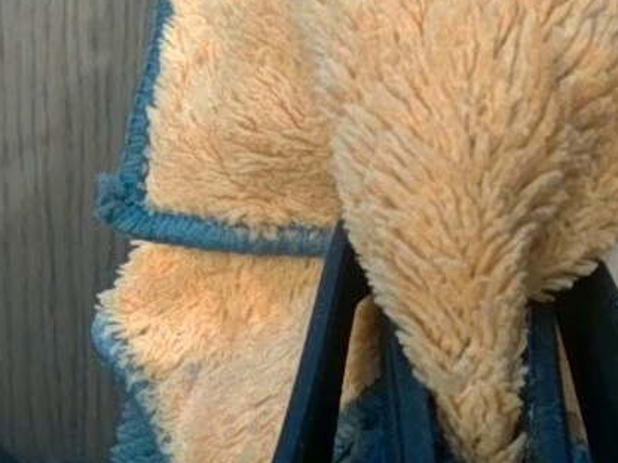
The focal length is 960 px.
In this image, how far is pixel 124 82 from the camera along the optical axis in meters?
0.444

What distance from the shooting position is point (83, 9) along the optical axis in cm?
42.9

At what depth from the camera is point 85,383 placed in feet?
1.698

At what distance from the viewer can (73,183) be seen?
471 millimetres
